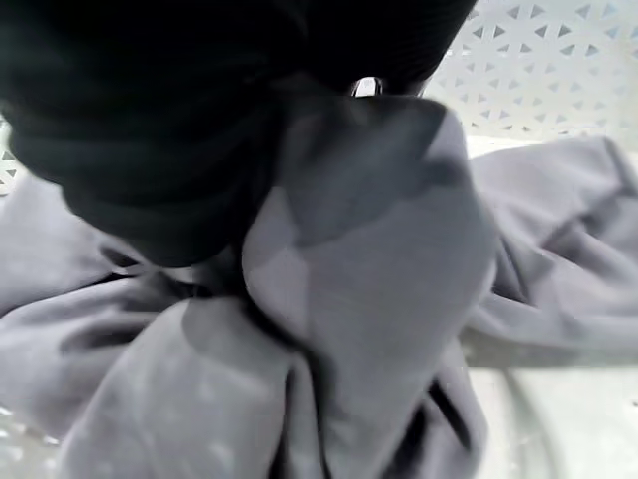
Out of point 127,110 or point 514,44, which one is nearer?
point 127,110

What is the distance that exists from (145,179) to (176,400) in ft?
0.128

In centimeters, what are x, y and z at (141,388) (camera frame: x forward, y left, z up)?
(5.7, 2.9, -2.4)

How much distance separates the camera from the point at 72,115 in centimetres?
4.8

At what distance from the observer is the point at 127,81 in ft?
0.148

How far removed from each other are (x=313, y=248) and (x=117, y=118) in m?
0.039

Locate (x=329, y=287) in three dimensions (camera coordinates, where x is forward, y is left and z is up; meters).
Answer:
(0.063, -0.005, -0.007)

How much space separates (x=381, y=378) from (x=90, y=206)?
0.212 ft

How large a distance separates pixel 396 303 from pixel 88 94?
63mm

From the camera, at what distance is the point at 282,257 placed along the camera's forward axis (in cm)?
6.3

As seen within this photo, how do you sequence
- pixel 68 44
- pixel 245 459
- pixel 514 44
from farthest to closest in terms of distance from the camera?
1. pixel 514 44
2. pixel 245 459
3. pixel 68 44

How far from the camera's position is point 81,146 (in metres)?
0.051

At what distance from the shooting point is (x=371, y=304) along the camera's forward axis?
0.209 feet

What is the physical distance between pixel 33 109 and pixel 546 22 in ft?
0.730

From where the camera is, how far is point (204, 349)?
6.0cm

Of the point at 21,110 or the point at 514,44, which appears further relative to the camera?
the point at 514,44

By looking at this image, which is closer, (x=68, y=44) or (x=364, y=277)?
(x=68, y=44)

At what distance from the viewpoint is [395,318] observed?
0.064 meters

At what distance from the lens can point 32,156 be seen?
54mm

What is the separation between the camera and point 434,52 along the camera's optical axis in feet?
0.222

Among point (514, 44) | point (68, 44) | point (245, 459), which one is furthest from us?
point (514, 44)

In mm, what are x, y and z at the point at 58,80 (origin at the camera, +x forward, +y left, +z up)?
(43, 33, 24)
